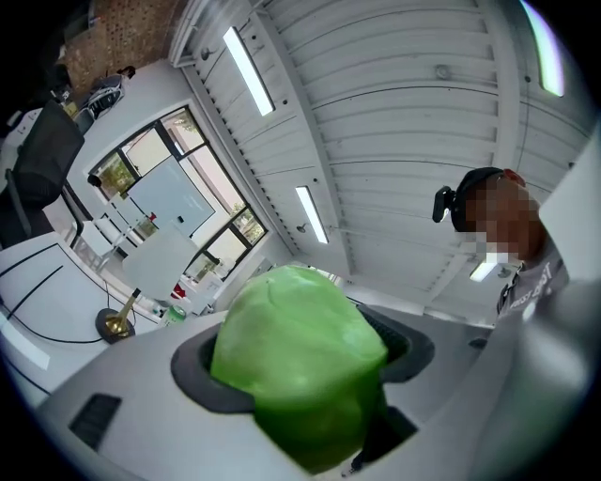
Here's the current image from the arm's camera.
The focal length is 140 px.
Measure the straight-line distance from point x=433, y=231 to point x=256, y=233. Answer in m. 3.74 m
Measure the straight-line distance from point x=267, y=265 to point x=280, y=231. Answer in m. 1.05 m
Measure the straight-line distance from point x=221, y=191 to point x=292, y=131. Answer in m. 2.09 m
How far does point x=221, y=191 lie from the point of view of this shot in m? 2.82 m
